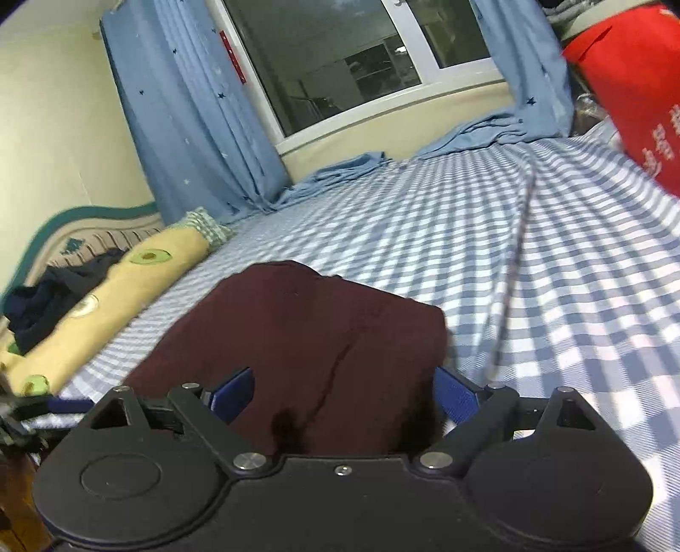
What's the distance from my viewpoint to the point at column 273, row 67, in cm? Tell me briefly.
Approximately 138 centimeters.
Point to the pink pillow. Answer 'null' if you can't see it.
null
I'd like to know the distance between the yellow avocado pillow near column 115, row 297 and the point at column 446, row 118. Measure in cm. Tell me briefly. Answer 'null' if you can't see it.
Best guess: 144 centimeters.
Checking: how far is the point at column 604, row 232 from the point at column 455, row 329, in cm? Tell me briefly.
22 centimeters or so.
